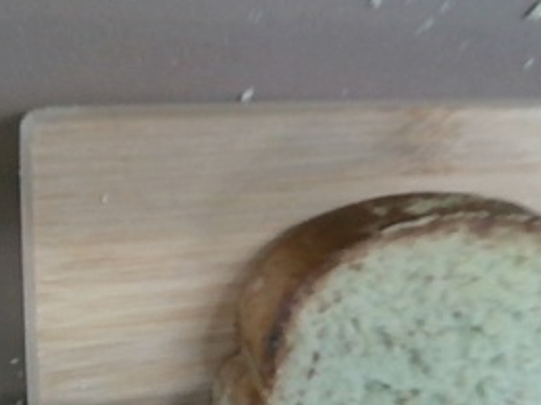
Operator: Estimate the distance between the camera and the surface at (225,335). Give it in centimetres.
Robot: 20.0 centimeters
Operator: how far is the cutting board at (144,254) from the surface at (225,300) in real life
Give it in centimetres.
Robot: 2.5 centimeters
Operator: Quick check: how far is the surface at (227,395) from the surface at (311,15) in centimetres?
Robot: 9.6 centimeters
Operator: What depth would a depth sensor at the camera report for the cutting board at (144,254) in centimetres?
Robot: 18.5 centimeters
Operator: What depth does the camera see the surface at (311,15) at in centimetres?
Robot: 19.8 centimeters
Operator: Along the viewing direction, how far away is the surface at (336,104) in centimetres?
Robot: 20.3 centimeters
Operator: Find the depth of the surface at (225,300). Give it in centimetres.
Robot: 19.7 centimeters
